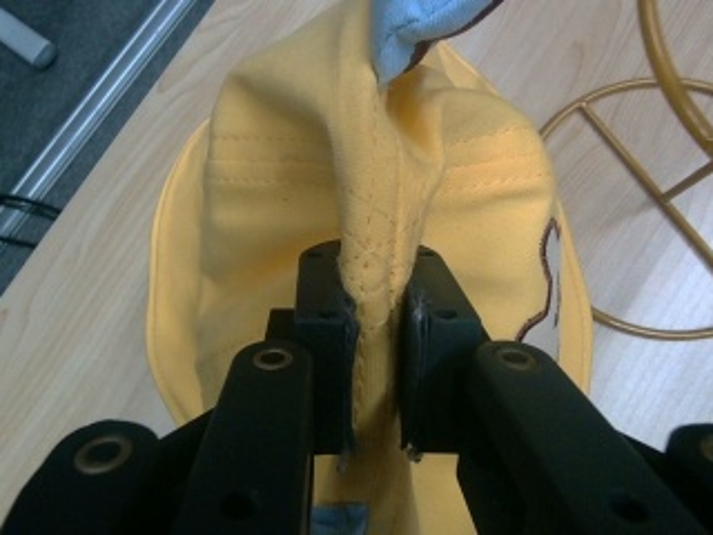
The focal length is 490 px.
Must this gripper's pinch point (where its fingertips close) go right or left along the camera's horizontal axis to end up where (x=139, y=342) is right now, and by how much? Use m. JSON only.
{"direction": "left", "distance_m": 0.151}

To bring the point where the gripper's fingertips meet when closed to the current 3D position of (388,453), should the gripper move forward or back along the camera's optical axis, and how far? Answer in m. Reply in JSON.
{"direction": "back", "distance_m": 0.022}

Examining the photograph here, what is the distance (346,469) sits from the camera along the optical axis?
8.7cm

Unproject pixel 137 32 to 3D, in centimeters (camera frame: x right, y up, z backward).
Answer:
(-54.0, 57.9, -114.8)

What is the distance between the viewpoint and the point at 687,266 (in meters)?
0.29

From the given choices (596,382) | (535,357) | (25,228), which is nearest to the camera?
(535,357)

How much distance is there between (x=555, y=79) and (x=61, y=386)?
393mm

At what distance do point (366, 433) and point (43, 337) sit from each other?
334mm

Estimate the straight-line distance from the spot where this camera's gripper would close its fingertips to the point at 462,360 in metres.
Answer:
0.04

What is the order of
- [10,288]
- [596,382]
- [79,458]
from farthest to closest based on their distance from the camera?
[10,288], [596,382], [79,458]

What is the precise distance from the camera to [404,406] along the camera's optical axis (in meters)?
0.09

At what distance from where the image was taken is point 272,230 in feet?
0.46

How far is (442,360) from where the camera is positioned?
0.266 feet

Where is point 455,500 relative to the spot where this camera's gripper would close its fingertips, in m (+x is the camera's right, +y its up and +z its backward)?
(0.021, -0.052, -0.001)

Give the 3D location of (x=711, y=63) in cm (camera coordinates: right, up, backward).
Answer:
(21.7, 12.5, -31.1)

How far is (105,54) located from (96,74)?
5.6 cm

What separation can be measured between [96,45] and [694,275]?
52.34 inches

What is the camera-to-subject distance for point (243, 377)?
2.72 inches

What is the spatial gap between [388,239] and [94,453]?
5.6 cm

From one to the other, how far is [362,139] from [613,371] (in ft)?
0.84

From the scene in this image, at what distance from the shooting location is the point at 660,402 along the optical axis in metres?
0.28

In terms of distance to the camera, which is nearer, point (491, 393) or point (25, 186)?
point (491, 393)

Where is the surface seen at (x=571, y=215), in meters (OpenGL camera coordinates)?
(0.130, 0.032, -0.302)

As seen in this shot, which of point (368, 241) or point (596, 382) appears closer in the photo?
point (368, 241)

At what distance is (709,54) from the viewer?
1.023ft

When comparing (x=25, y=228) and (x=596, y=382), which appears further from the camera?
(x=25, y=228)

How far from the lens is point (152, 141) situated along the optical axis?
353 millimetres
